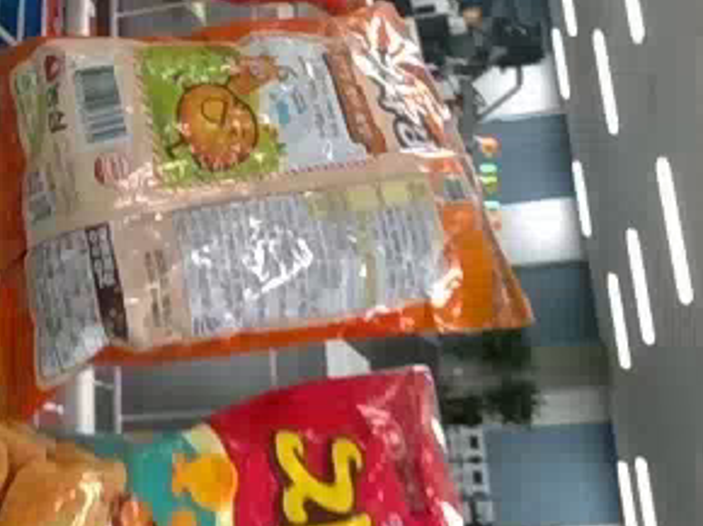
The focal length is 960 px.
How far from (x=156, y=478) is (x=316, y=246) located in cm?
11.4

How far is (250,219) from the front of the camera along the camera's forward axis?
0.388 m

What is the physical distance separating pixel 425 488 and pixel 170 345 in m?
0.129

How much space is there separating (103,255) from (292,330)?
0.086m

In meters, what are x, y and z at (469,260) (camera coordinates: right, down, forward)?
(0.051, -0.001, 0.431)

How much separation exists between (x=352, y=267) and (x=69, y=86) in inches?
5.46

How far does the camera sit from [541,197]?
307.00 inches

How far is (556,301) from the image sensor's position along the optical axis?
304.34 inches

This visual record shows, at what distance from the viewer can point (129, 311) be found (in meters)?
0.369

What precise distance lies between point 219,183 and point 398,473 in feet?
0.478

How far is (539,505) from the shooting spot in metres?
7.575

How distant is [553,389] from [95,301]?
24.813ft

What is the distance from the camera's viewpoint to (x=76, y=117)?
0.375m

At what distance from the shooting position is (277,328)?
0.399 metres

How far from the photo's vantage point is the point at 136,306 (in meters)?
0.369

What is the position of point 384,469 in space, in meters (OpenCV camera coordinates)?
(0.013, 0.087, 0.410)

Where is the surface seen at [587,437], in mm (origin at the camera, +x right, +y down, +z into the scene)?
(1787, 1330, 7494)

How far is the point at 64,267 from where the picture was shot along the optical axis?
14.44 inches
